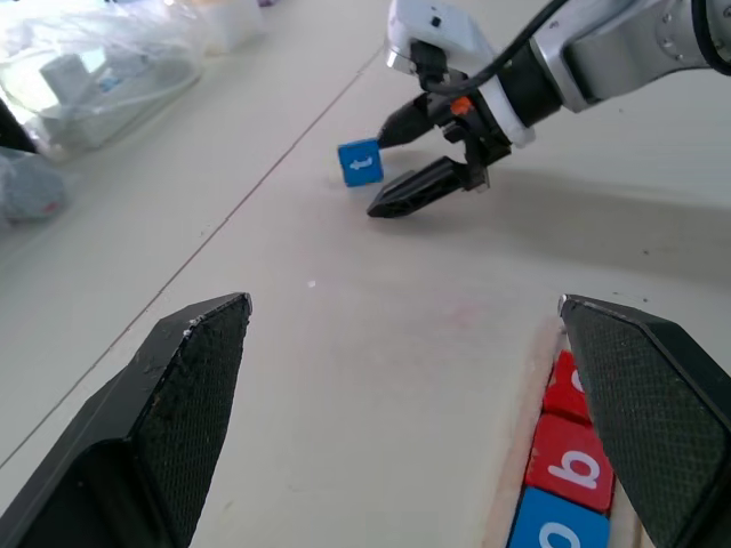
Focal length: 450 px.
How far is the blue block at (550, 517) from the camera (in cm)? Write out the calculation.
Real size ≈ 3.2 cm
Endpoints: (517, 517), (604, 517)
Apparent size = 604 - 517 = 87 px
Distance = focal length × real size / apparent size = 450 × 3.2 / 87 = 16.6 cm
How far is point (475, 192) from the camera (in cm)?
31.2
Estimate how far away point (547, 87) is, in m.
0.249
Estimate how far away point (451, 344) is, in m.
0.237
